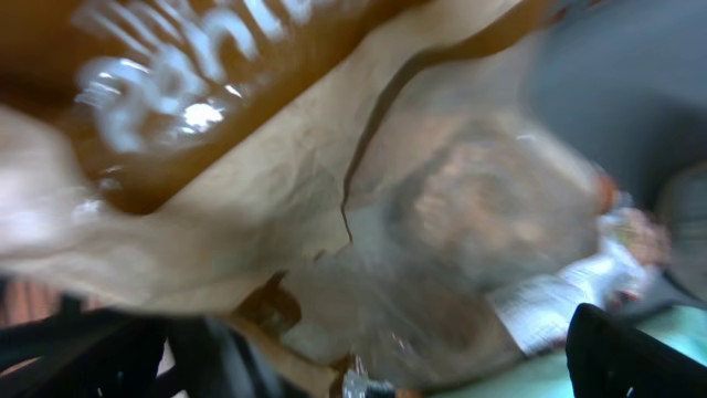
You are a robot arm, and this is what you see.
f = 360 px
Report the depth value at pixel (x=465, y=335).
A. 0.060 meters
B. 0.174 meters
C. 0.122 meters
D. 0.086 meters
C
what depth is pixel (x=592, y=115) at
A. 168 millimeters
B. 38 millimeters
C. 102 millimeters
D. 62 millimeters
A
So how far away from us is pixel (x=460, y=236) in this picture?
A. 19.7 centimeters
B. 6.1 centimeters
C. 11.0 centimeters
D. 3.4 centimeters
C
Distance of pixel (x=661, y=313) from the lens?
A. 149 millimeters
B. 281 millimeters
A
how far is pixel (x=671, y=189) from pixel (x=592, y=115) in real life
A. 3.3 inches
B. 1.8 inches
B
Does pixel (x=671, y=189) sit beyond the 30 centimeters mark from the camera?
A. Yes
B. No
B
